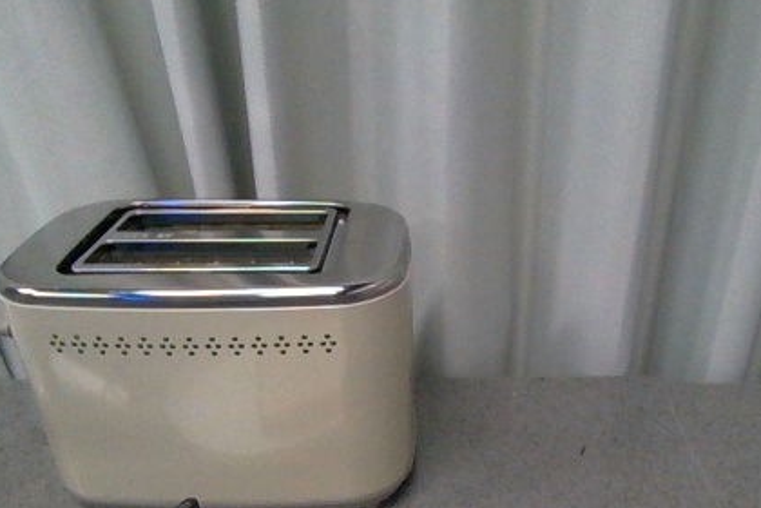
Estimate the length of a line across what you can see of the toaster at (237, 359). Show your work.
True size ≈ 23.9 cm
Edge pixels: (22, 359), (412, 359)
Apparent size = 412 − 22 = 390 px
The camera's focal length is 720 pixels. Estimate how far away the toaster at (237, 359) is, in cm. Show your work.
Distance from the camera = focal length × true size ÷ apparent size = 720 × 23.9 ÷ 390 = 44.1 cm
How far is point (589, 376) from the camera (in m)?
0.680
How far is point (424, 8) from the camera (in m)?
0.522
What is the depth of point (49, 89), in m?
0.536
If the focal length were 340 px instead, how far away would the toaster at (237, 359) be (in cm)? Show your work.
Distance from the camera = focal length × true size ÷ apparent size = 340 × 23.9 ÷ 390 = 20.8 cm
